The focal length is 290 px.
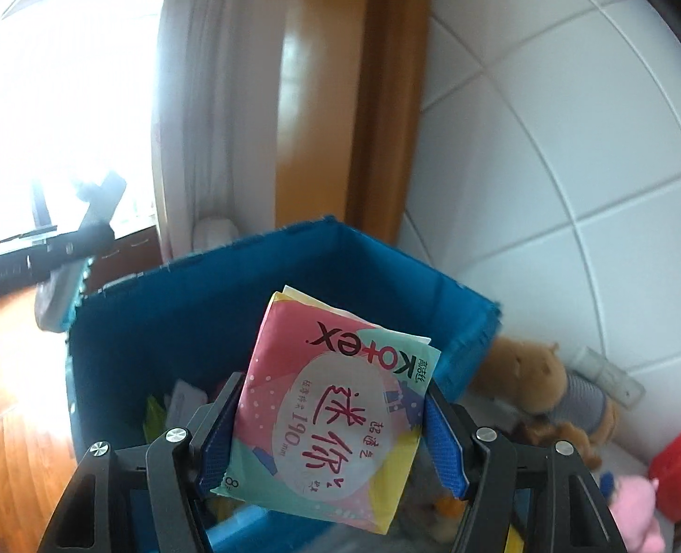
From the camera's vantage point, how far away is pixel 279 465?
0.263 ft

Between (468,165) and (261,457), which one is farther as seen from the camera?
(468,165)

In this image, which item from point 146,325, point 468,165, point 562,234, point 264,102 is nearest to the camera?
point 146,325

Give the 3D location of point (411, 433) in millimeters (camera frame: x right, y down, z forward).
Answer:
(27, 58, 94)

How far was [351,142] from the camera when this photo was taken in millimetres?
656

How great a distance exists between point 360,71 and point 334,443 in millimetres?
730

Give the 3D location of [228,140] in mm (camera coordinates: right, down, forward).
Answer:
(-541, -680, 1237)

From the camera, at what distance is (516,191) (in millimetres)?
574

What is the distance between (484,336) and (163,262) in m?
1.352

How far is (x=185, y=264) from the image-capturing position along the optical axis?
0.416m

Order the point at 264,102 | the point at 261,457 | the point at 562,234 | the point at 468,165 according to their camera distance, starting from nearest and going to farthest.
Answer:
the point at 261,457 → the point at 562,234 → the point at 468,165 → the point at 264,102

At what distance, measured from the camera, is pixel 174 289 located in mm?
414

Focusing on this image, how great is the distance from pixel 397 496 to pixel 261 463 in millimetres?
53

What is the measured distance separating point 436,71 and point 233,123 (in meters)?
1.002

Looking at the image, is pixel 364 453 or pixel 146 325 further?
pixel 146 325

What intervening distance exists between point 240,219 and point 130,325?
3.657 ft

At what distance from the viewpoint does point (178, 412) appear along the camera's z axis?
0.412 meters

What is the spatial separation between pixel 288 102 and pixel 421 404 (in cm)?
86.7

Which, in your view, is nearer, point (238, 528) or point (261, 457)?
point (261, 457)

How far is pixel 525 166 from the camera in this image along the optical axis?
1.761 ft

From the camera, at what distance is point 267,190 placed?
1.195 m

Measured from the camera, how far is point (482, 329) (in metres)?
0.350

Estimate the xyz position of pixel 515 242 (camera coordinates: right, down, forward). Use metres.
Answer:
(0.431, -0.091, 0.617)
